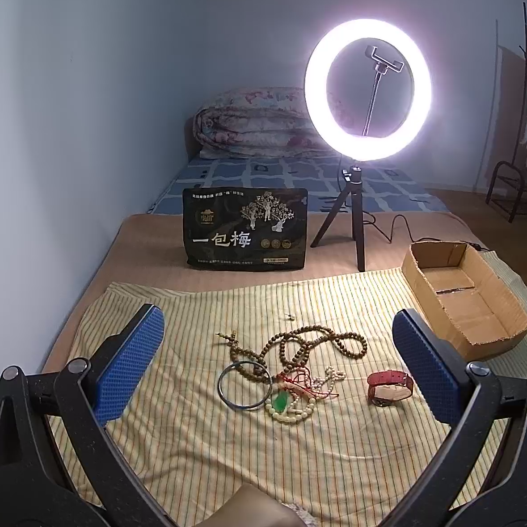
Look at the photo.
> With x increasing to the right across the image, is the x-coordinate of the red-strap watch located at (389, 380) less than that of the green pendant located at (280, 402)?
no
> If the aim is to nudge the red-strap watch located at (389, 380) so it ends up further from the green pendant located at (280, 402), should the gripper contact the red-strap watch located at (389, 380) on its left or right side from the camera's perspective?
left
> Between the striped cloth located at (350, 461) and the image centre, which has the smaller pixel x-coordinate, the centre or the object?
the centre
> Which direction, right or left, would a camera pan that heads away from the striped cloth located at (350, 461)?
left
